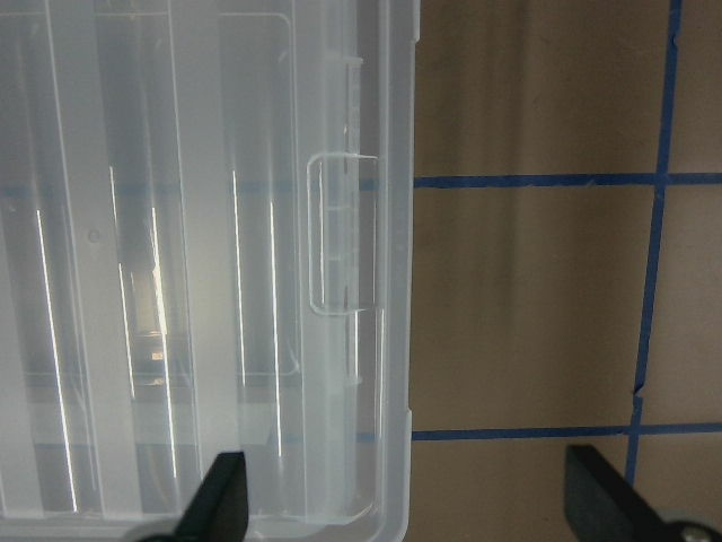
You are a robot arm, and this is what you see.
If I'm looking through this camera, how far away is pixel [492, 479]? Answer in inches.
Estimated at 20.3 inches.
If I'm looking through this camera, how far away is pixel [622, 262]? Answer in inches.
Estimated at 18.6 inches.
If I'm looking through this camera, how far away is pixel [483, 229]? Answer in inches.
Estimated at 18.2 inches.
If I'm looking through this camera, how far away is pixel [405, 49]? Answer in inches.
Estimated at 11.5 inches.
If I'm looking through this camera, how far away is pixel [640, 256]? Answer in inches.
Estimated at 18.5 inches.
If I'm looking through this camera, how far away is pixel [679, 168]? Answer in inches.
Estimated at 17.9 inches.
